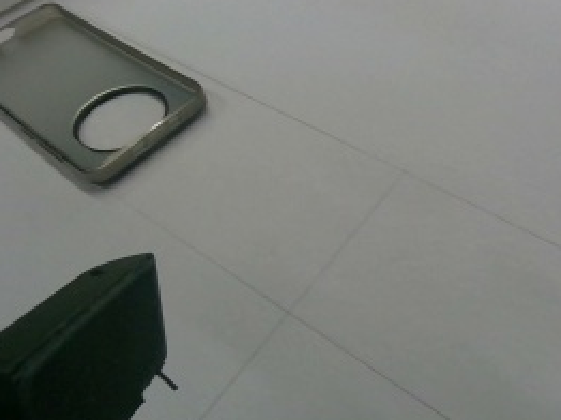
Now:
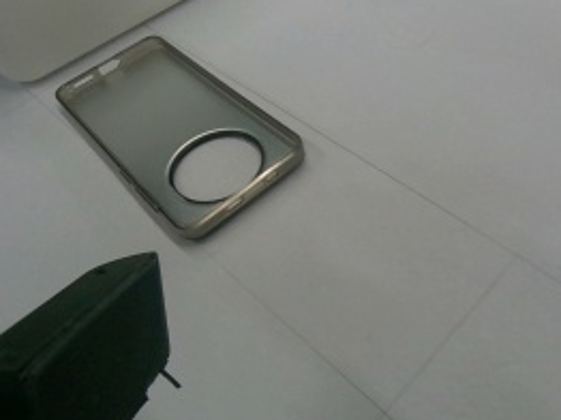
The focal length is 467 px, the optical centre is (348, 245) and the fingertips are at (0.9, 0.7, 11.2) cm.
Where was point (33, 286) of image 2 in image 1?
out of view
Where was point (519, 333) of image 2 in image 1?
[408, 234]
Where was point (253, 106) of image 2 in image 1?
[155, 62]
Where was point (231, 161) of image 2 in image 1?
[135, 114]
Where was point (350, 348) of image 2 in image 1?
[255, 262]
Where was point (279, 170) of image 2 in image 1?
[181, 114]
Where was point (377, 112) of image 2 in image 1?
[275, 62]
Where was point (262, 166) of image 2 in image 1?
[165, 115]
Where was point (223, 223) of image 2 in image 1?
[130, 167]
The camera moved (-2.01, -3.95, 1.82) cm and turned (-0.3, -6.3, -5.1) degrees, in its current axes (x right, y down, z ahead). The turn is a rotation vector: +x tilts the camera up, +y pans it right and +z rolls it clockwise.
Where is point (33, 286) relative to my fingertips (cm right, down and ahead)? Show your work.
Match in image 1: out of view, so can't triangulate
Depth ≈ 22.7 cm
Right of the camera ≈ -15.5 cm
Down from the camera ≈ 2.0 cm
From the fingertips = (right, down, depth) − fingertips = (-15.5, 2.0, 22.7) − (0.9, 0.7, 11.2) = (-16.4, 1.3, 11.5) cm
Would closing now pinch that exact spot? no
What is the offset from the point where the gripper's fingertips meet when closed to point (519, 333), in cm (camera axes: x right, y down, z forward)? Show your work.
Match in image 1: (408, 234)
Lens distortion: small
Without the rotation = (408, 234) rotated by (0.3, 6.3, 5.1) degrees = (462, 239)
Shift in y = 239 − 333 = -94 px
Pixels from centre = 239 − 245 = -6 px
Depth = (focal length × move down − pixels from centre × move ahead) / shift = (467 × (-3.95) − (-6) × 1.82) / (-94) = (-1844.65 − (-10.92)) / (-94) = -1833.73 / (-94) = 19.5 cm
Right of the camera = (x − centre x) × depth / focal length = (519 − 348) × 19.5 / 467 = 7.1 cm
Down from the camera = (y − centre y) × depth / focal length = (333 − 245) × 19.5 / 467 = 3.7 cm
From the fingertips = (right, down, depth) − fingertips = (7.1, 3.7, 19.5) − (0.9, 0.7, 11.2) = (6.2, 3.0, 8.3) cm
Would closing now pinch that exact spot? no
